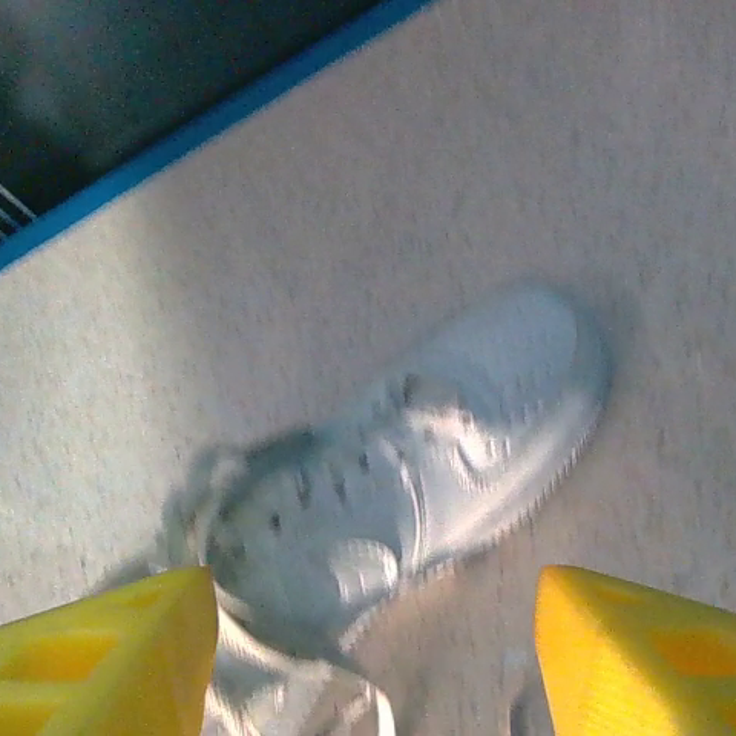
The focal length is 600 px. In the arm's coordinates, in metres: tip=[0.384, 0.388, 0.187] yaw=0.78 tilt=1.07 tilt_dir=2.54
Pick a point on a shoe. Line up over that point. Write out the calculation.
Shoe: pixel (313, 525)
Where the gripper would land: (521, 694)
Gap right in the picture ≈ -0.050 m
Gap up in the picture ≈ 0.046 m
Picture right, in the arm's axes = (cos(yaw), sin(yaw)) = (cos(0.78), sin(0.78)) = (0.711, 0.703)
Picture up, in the arm's axes = (-sin(yaw), cos(yaw)) = (-0.703, 0.711)
Move = gap right × picture right + gap up × picture up = -0.050 × (0.711, 0.703) + 0.046 × (-0.703, 0.711) = (-0.068, -0.002) m
New position = tip + move = (0.384, 0.388) + (-0.068, -0.002) = (0.316, 0.386) m
Distance to move = √((-0.068)² + (-0.002)²) = 0.068 m
Lined up already (within 0.02 m)? 0.068 ≥ 0.02, so no
